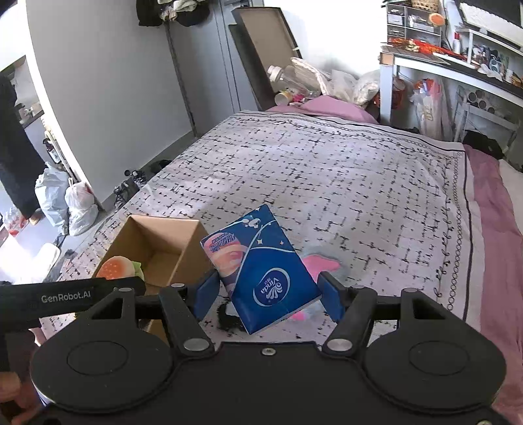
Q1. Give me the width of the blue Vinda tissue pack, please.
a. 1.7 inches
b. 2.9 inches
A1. a.

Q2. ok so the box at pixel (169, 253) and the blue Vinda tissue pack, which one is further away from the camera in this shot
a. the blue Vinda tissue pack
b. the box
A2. b.

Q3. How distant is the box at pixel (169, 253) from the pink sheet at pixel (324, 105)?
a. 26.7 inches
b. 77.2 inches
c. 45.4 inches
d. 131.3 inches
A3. a.

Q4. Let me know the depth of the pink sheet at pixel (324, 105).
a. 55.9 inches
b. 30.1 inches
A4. b.

